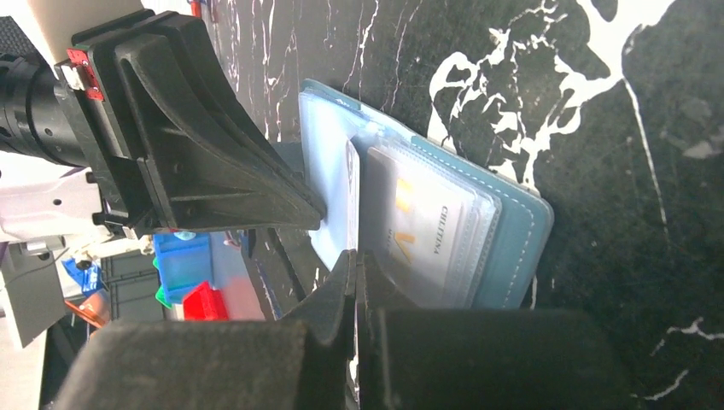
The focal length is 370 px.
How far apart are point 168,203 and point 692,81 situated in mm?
208

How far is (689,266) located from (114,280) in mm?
2973

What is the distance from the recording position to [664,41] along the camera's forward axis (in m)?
0.071

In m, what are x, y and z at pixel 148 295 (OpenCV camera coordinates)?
(-1.430, 0.580, 2.448)

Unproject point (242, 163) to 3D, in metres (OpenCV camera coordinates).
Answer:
(-0.061, -0.023, 0.187)

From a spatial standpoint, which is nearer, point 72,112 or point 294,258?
point 72,112

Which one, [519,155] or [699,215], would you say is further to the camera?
[519,155]

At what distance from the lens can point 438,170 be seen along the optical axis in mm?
124

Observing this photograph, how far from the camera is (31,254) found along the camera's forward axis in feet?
2.825

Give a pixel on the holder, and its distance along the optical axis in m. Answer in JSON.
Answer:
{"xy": [516, 248], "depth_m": 0.104}

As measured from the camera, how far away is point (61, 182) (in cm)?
38.3

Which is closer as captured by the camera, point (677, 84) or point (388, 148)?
point (677, 84)

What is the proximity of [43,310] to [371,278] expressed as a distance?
1158 millimetres

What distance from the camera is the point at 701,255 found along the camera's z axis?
72mm

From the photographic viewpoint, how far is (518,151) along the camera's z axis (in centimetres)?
10.4

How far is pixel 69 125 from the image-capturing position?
0.520 feet

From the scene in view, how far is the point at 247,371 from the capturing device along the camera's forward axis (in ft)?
0.100
